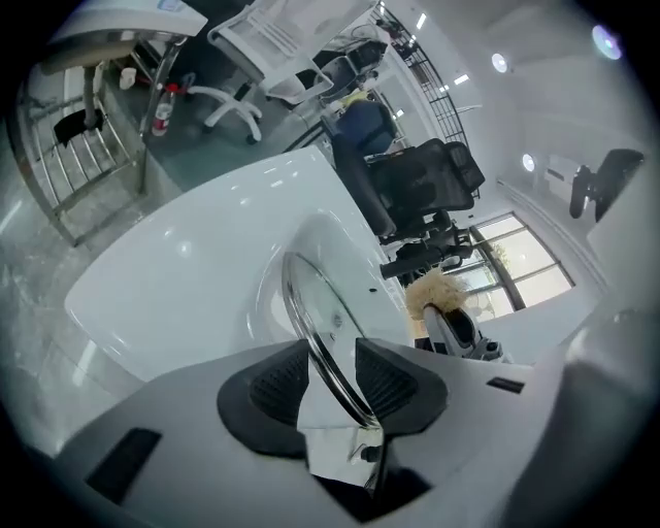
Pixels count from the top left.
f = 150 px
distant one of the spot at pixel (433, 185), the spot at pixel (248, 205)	The spot at pixel (433, 185).
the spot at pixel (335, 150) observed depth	22.7 inches.
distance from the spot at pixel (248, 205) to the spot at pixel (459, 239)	70.0 inches.
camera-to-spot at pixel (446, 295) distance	7.2 inches.
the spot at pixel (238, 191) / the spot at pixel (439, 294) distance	10.8 inches.
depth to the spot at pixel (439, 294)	7.4 inches.
